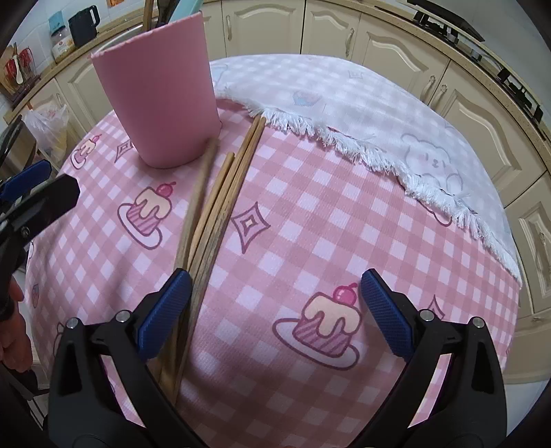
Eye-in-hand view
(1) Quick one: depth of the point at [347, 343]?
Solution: roughly 4.0 inches
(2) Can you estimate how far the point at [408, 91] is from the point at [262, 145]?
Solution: roughly 27.0 inches
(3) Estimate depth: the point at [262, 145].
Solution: roughly 6.6 inches
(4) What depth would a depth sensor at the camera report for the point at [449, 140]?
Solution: roughly 7.3 inches
